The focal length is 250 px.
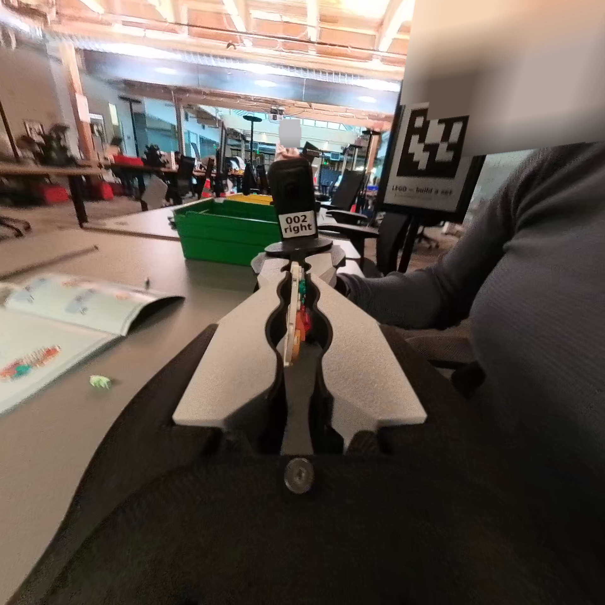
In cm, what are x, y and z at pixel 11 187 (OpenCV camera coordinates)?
(-290.0, -114.1, 253.0)

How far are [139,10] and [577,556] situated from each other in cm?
718.8

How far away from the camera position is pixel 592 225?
0.175m

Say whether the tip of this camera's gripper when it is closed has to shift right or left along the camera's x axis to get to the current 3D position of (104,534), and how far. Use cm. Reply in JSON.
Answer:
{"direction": "left", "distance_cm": 3.4}

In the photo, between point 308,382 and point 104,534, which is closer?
point 104,534

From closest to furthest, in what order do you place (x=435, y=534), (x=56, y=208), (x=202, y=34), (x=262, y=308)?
(x=435, y=534)
(x=262, y=308)
(x=56, y=208)
(x=202, y=34)

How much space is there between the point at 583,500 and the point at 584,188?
0.692 ft

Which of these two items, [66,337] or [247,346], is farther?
[66,337]

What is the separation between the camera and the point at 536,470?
17.8 cm

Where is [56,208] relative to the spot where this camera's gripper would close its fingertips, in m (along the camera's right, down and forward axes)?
(-3.810, -1.445, 3.775)

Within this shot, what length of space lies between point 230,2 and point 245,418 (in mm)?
5898

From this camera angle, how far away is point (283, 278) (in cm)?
12.6

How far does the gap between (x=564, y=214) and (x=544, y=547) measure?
255mm

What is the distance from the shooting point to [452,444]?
59mm

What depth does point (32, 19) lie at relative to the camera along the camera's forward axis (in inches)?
165.34

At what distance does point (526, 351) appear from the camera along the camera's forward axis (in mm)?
182

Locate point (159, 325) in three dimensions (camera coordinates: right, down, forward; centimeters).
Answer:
(-17.9, 2.9, 31.8)

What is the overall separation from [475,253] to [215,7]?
6.623 metres

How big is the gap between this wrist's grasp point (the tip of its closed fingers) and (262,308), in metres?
0.054

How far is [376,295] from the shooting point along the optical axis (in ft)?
1.204

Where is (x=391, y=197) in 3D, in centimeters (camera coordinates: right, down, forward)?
(25.1, -29.6, 71.5)

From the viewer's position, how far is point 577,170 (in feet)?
0.669

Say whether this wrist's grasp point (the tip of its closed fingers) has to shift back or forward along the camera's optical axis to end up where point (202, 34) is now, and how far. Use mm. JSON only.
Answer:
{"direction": "forward", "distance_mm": 4360}

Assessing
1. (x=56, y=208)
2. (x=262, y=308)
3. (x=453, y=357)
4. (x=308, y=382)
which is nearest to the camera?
(x=262, y=308)

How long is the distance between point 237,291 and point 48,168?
3038 mm

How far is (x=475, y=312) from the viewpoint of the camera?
249 millimetres
